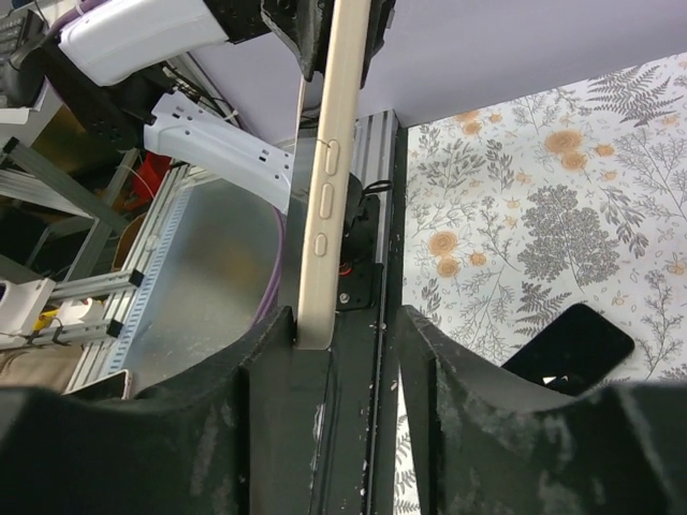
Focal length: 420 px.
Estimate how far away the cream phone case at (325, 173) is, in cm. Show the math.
Real size ≈ 1.1 cm
Endpoints: (312, 172), (348, 176)
Size in pixels = √((348 − 312)² + (176 − 172)²) = 36 px
Depth = focal length × real size ÷ size in pixels = 420 × 1.1 ÷ 36 = 12.8 cm
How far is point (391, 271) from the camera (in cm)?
58.5
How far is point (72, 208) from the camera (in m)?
2.220
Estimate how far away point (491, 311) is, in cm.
49.2
